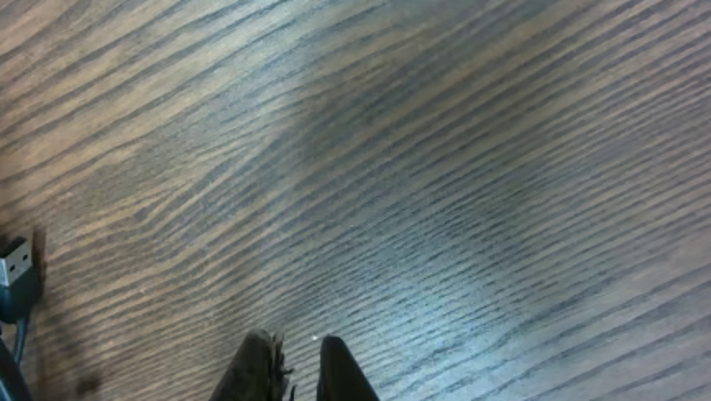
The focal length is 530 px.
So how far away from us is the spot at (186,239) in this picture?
0.180 m

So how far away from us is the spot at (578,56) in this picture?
0.154 m

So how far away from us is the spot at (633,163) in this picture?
0.164 m

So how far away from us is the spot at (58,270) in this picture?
0.187 m

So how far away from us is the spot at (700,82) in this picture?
0.155 m

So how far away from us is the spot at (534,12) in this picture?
0.150 m

